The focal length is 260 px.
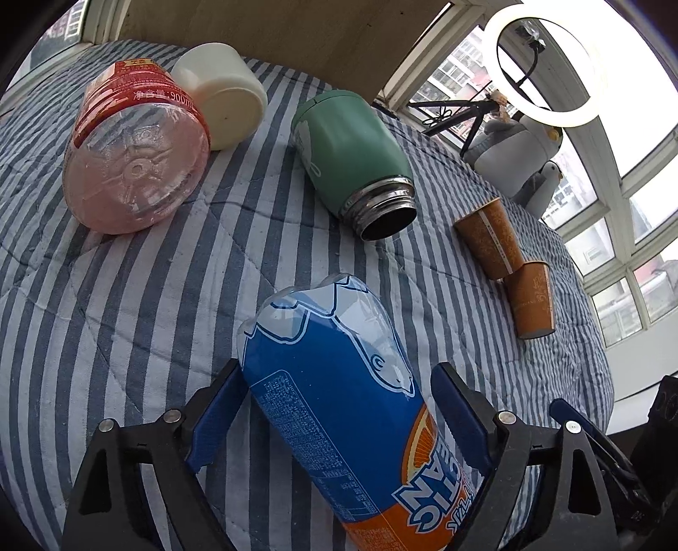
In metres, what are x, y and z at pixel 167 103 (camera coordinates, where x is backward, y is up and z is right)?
(-0.069, 0.077, -0.072)

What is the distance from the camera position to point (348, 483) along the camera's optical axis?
74mm

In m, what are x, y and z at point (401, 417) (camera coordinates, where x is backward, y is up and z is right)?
(-0.079, -0.043, 0.020)

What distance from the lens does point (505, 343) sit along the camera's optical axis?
0.806 feet

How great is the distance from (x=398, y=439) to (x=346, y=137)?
0.176 meters

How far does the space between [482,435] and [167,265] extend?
16.1 centimetres

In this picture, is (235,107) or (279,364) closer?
(279,364)

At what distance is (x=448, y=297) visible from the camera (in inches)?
8.86

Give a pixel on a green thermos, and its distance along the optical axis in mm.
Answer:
(356,157), 156 mm

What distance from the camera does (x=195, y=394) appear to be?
0.258 ft

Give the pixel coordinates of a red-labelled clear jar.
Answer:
(136,157)

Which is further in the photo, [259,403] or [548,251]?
[548,251]

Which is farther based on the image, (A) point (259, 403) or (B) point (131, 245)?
(B) point (131, 245)

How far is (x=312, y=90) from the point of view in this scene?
29.4 cm

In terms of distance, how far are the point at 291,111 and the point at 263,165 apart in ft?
0.384

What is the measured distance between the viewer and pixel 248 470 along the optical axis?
96mm

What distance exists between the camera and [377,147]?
6.25 inches

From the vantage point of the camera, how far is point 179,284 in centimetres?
11.9

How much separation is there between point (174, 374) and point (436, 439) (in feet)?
0.387

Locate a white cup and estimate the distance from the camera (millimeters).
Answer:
[220,93], 122 millimeters
